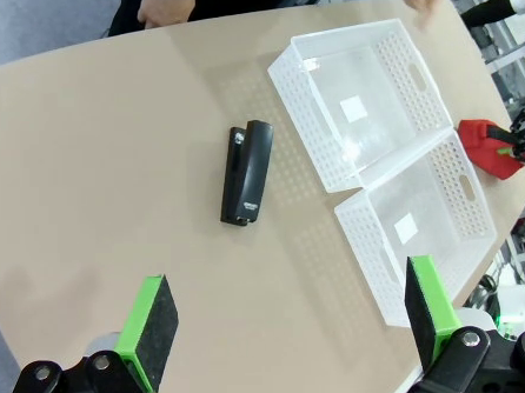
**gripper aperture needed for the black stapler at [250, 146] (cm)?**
4.7 cm

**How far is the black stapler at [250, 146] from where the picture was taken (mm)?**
470 mm

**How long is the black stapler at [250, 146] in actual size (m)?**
0.118 m

